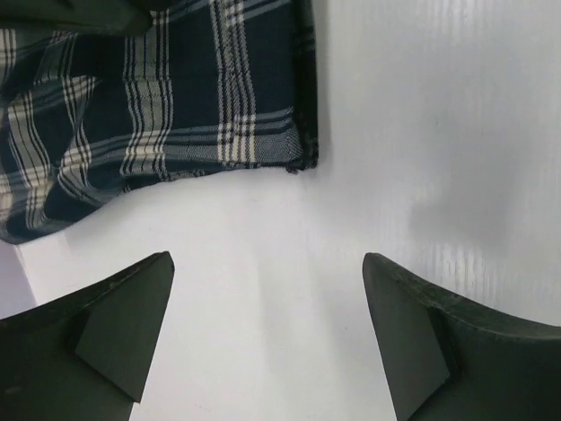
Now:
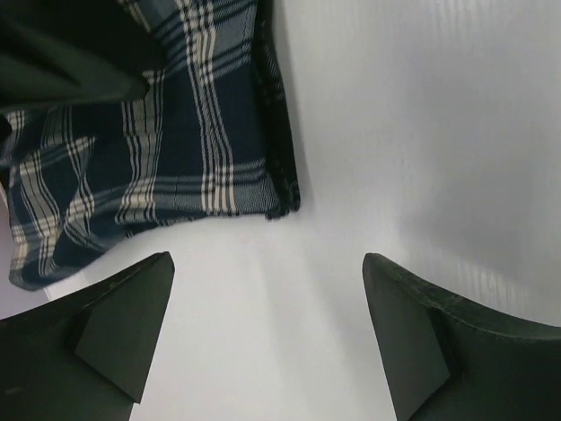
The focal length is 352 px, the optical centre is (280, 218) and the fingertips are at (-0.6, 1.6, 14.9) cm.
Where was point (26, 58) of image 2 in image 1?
out of view
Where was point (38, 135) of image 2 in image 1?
[32, 73]
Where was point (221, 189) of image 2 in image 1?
[240, 139]
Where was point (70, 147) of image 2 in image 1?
[67, 92]
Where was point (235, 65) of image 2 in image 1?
[272, 6]
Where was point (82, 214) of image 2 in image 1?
[78, 165]
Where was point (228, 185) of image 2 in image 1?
[248, 135]
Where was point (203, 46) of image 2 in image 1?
out of view
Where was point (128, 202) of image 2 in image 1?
[134, 153]
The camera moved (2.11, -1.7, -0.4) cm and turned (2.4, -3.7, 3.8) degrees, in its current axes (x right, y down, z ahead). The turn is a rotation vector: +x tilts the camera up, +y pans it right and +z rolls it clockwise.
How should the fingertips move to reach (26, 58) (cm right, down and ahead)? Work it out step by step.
In image 1: out of view, so can't triangulate
Depth by eye ≈ 17.0 cm
Right of the camera ≈ -12.4 cm
Down from the camera ≈ -7.8 cm
From the fingertips = (right, down, depth) - fingertips = (-12.4, -7.8, 17.0) - (-0.6, 1.6, 14.9) = (-11.8, -9.4, 2.1) cm
Is that point where the fingertips would close? no
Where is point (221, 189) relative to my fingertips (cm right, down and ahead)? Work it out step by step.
In image 1: (240, 139)
Lens distortion: small
Without the rotation = (240, 139) rotated by (-2.4, 3.7, -3.8) degrees = (259, 157)
Shift in x = 259 - 221 = 38 px
Pixels from centre = 259 - 280 = -21 px
Depth = (focal length × move right - pixels from centre × move ahead) / shift = (352 × 2.11 - (-21) × (-0.4)) / 38 = (742.72 - 8.4) / 38 = 734.32 / 38 = 19.3 cm
Right of the camera = (x - centre x) × depth / focal length = (221 - 280) × 19.3 / 352 = -3.2 cm
Down from the camera = (y - centre y) × depth / focal length = (189 - 218) × 19.3 / 352 = -1.6 cm
From the fingertips = (right, down, depth) - fingertips = (-3.2, -1.6, 19.3) - (-0.6, 1.6, 14.9) = (-2.6, -3.2, 4.4) cm
Is that point where the fingertips would close? no
